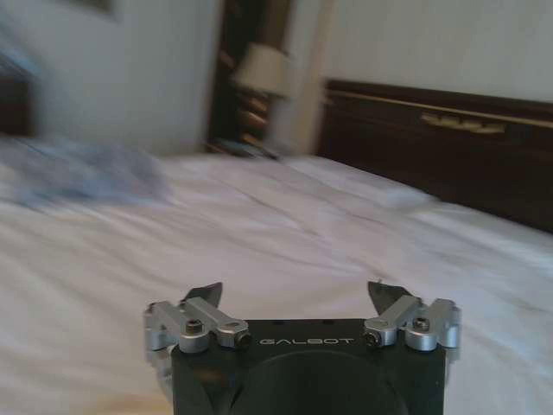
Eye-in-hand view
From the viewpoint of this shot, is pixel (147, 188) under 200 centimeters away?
yes
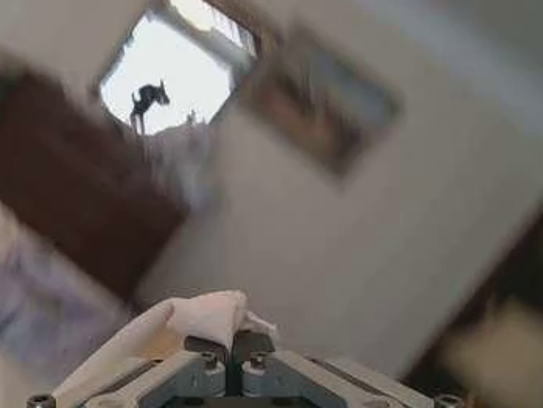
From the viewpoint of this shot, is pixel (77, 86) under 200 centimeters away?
no
